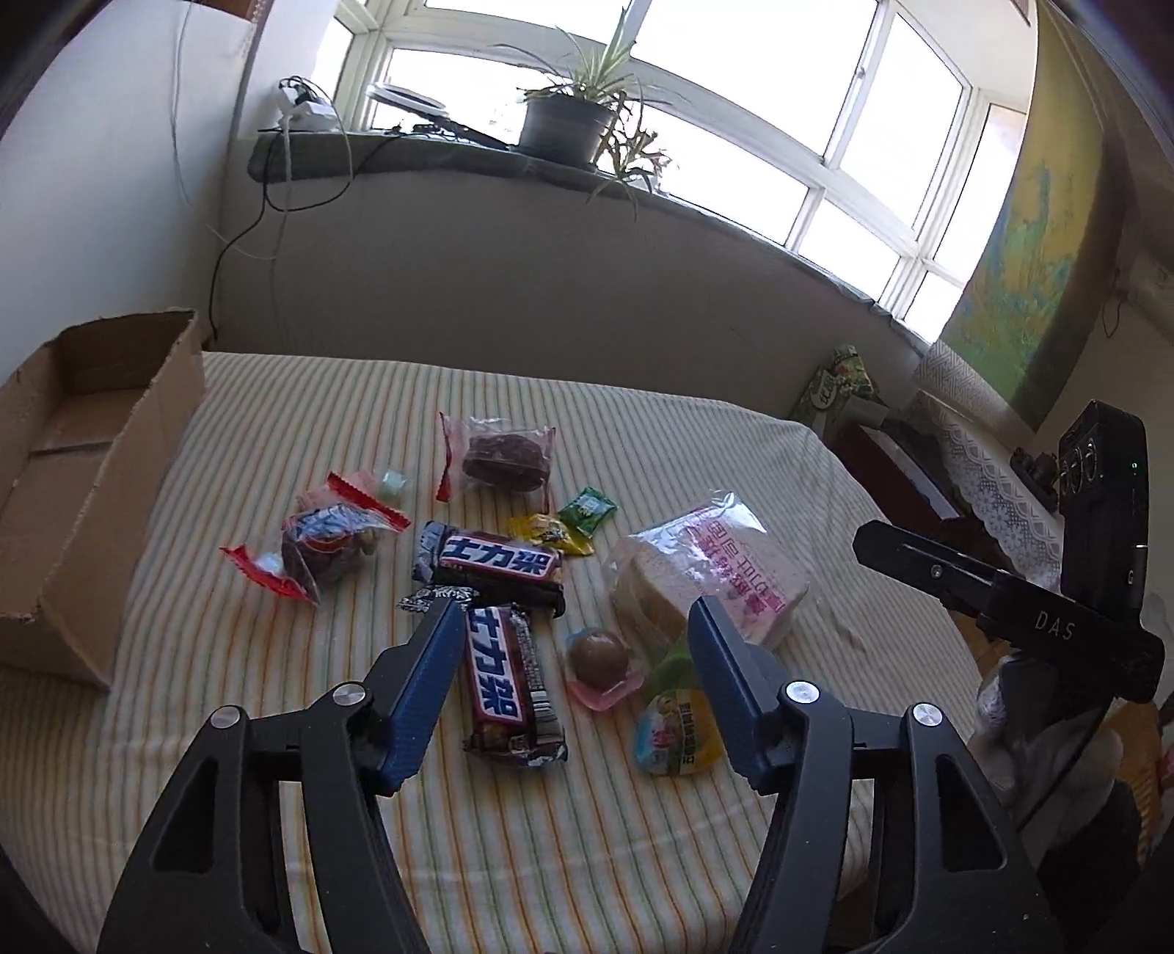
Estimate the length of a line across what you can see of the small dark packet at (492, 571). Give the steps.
True span ≈ 7.2 cm
Endpoints: (417, 553), (562, 588)
Span in the image = √((562 - 417)² + (588 - 553)²) = 149 px
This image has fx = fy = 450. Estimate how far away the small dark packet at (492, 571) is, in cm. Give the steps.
Distance from the camera = focal length × true span / span in the image = 450 × 7.2 / 149 = 21.7 cm
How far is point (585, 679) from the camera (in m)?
0.189
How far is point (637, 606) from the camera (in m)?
0.209
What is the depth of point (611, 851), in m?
0.134
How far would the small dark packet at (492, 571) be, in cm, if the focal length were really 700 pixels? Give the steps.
Distance from the camera = focal length × true span / span in the image = 700 × 7.2 / 149 = 33.8 cm
